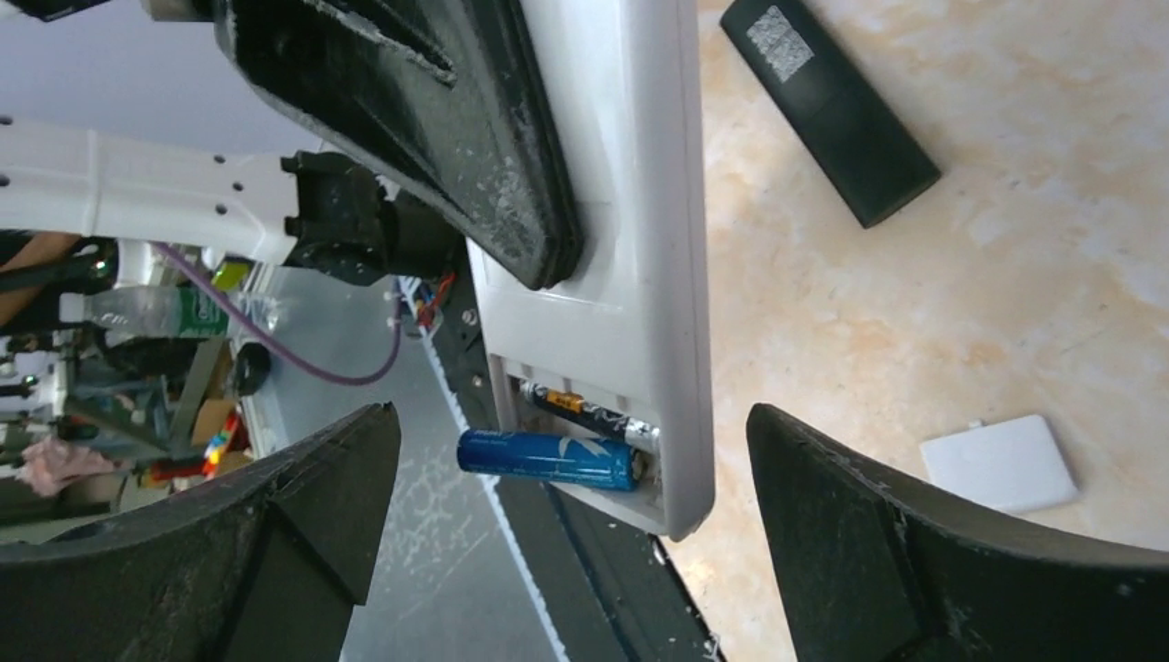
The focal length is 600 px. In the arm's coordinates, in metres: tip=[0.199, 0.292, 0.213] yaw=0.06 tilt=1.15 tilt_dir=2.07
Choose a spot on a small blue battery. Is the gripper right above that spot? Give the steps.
Small blue battery: pixel (594, 462)
Going straight down, the gripper lands at: (568, 417)
Error right in the image: about 0.022 m
Error up in the image: about -0.008 m
Image right, in the arm's axes = (cos(yaw), sin(yaw)) = (cos(0.06), sin(0.06)) = (0.998, 0.060)
Image up, in the arm's axes = (-sin(yaw), cos(yaw)) = (-0.060, 0.998)
Move = error right * image right + error up * image up = 0.022 * (0.998, 0.060) + (-0.008) * (-0.060, 0.998) = (0.022, -0.007) m
New position = tip + move = (0.199, 0.292) + (0.022, -0.007) = (0.221, 0.285) m
Length of the move = sqrt(0.022^2 + (-0.007)^2) = 0.023 m
Lined up (within 0.02 m)? 0.023 >= 0.02, so no
